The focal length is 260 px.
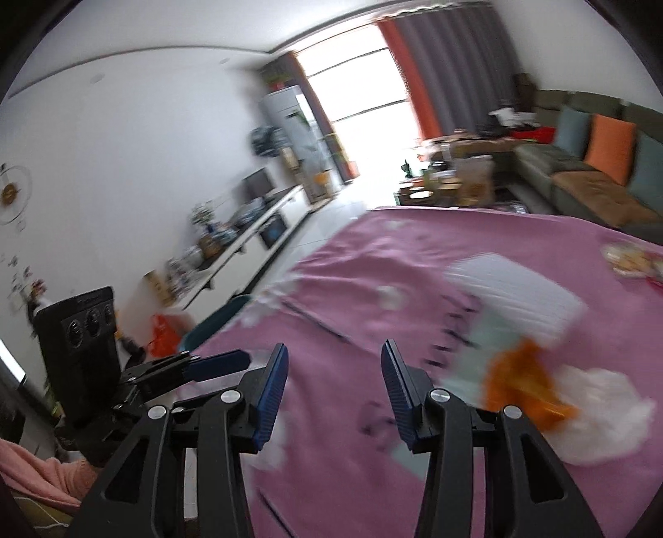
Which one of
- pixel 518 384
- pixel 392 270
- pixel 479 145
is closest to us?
pixel 518 384

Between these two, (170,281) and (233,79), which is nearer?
(170,281)

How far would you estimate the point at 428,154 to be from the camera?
1878 mm

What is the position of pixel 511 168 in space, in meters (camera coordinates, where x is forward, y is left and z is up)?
(1.585, -1.487, 1.005)

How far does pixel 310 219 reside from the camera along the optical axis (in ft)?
9.174

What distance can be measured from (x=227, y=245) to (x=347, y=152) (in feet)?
7.679

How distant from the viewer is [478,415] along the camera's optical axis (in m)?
0.068

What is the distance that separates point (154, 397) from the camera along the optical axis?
15.8cm

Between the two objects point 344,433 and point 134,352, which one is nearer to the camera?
point 344,433

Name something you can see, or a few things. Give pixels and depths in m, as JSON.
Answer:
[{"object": "TV cabinet", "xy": [248, 244], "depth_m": 1.970}, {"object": "pale paper sheet", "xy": [509, 290], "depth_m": 0.196}]

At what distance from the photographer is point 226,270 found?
1751 mm

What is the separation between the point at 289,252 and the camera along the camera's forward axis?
2.288 metres

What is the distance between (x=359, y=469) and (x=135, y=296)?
6.061 feet

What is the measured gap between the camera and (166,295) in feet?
4.946

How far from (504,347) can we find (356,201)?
274.6cm

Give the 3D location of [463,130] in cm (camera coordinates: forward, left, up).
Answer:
(236.0, -155.7, 189.4)

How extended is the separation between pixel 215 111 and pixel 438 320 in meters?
3.012

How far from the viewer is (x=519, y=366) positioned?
0.141m
